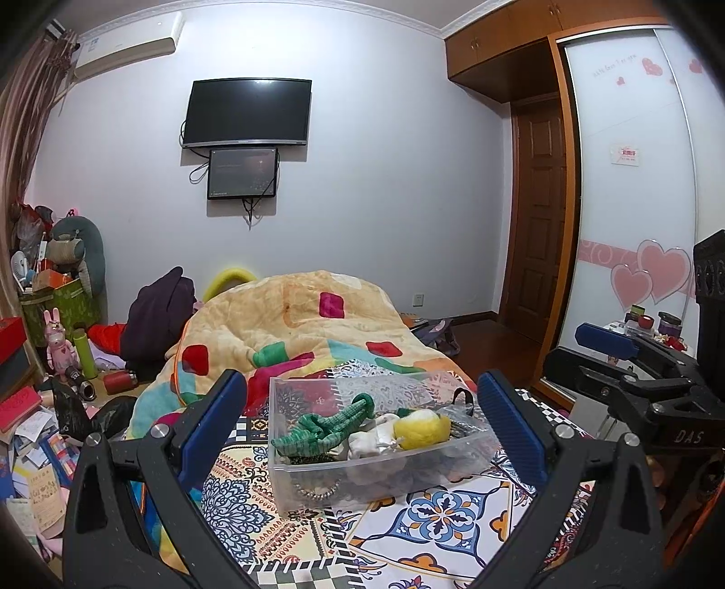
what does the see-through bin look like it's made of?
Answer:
clear plastic
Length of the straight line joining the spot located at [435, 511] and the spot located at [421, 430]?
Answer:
4 inches.
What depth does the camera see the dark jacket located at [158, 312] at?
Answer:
28 inches.
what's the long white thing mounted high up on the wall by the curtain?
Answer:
it's an air conditioner.
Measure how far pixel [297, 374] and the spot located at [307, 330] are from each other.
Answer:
11 inches.
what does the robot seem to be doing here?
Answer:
probably sorting or picking up small items
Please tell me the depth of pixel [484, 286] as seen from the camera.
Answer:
90 inches.
